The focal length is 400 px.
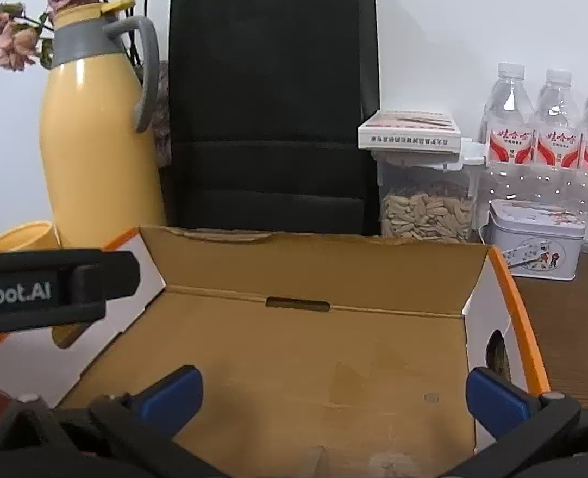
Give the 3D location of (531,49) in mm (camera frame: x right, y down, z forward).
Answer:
(290, -249, 406)

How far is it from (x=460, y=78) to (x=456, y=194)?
7.12 inches

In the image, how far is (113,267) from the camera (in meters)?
0.129

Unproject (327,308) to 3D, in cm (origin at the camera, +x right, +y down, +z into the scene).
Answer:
(2.9, 6.1, 35.3)

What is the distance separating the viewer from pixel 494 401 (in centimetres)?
9.9

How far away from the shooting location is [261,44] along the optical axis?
0.426 metres

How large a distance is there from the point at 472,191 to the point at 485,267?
0.121 m

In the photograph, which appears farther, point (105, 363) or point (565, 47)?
point (565, 47)

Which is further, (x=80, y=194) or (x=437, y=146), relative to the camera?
(x=80, y=194)

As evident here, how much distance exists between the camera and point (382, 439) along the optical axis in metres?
0.221

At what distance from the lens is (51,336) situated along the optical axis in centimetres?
26.5

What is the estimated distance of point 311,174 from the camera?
45.6 cm

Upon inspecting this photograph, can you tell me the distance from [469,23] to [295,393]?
470mm

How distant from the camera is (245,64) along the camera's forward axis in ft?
1.453

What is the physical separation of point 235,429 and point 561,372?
0.245 m

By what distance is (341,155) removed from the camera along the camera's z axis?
0.432m

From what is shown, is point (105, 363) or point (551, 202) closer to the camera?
point (105, 363)

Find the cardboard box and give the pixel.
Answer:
(312, 370)
